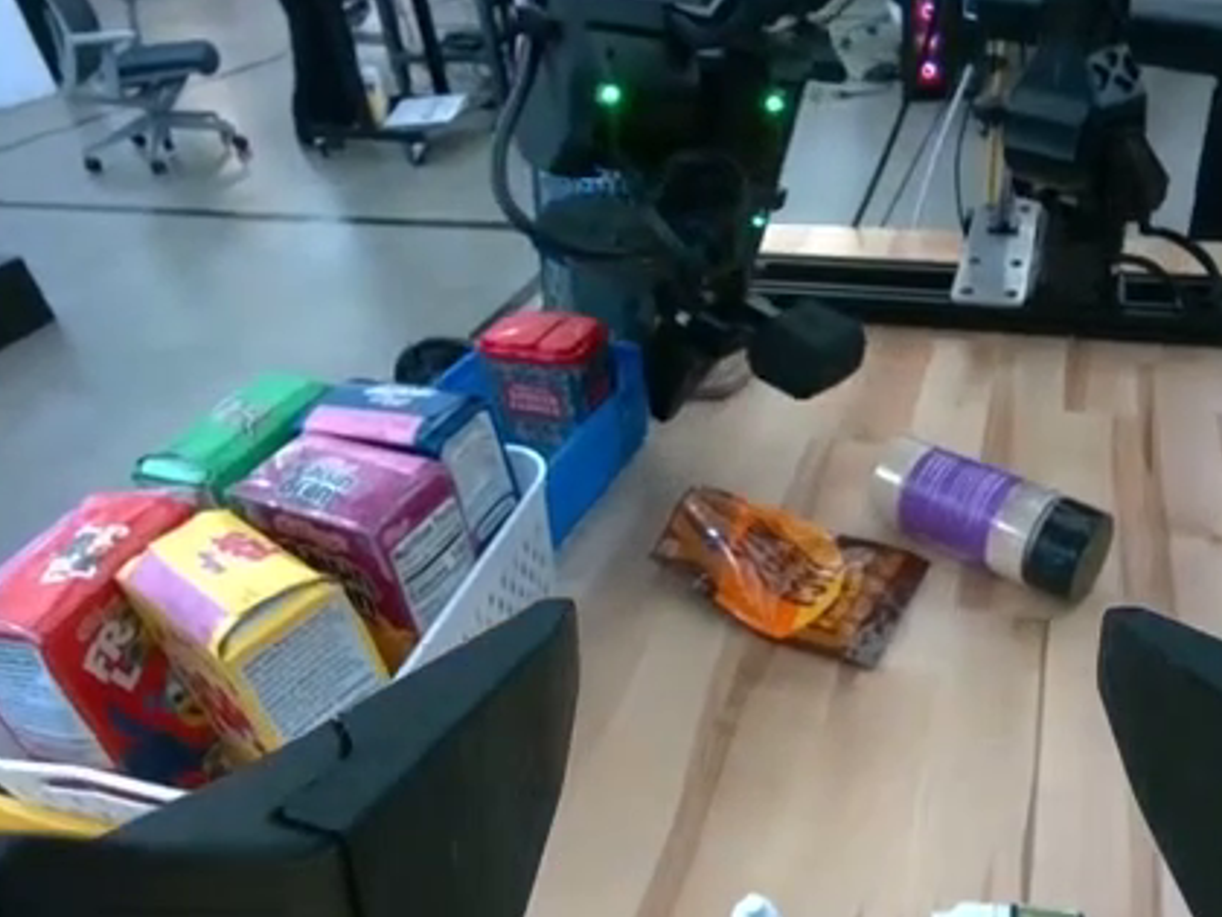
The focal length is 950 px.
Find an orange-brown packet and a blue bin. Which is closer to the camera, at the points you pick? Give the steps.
Orange-brown packet: pixel (810, 586), depth ≈ 45.0 cm
Blue bin: pixel (603, 443), depth ≈ 52.2 cm
Compare the depths: 45.0 < 52.2
Closer to the camera: orange-brown packet
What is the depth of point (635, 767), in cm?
38.2
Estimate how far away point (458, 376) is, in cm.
52.8
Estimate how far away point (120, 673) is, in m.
0.309
